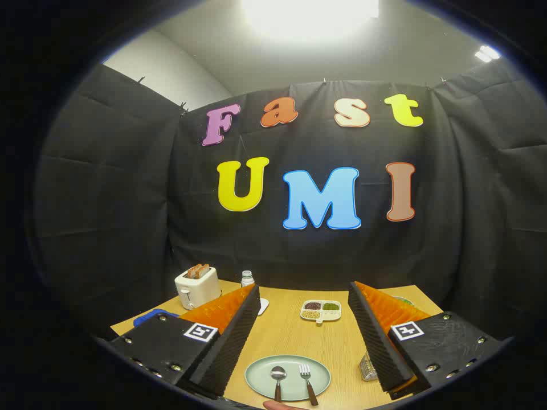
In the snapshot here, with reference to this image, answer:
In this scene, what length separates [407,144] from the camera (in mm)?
748

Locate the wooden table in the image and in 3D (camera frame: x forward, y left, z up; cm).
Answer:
[285, 332], at (50.1, -2.1, -50.5)

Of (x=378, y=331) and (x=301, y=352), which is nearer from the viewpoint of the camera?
(x=378, y=331)

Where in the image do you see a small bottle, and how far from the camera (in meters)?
(247, 278), 0.688 meters

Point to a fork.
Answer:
[306,375]

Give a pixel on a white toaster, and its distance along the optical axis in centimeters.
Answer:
(197,287), 63.3 centimeters

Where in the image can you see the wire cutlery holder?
(367, 367)

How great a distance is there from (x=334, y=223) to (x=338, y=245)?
0.413ft

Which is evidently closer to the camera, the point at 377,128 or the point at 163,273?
the point at 377,128

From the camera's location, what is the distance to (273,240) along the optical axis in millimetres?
955

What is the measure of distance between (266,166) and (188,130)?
2.795 feet

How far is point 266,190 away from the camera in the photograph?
3.263 ft

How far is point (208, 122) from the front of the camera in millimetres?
1221

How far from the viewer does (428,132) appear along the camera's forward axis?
0.697 m

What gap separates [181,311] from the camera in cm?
62.0

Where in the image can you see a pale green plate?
[262, 378]

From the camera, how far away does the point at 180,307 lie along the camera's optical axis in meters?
0.650

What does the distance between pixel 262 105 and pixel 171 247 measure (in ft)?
4.396

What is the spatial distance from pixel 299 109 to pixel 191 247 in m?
1.238

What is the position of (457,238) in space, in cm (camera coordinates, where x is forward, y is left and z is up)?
(60.5, -95.1, -19.7)

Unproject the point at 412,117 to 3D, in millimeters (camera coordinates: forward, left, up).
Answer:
(740, -767, 609)

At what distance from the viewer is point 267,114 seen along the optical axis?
1048mm

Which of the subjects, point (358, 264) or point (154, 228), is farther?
point (154, 228)
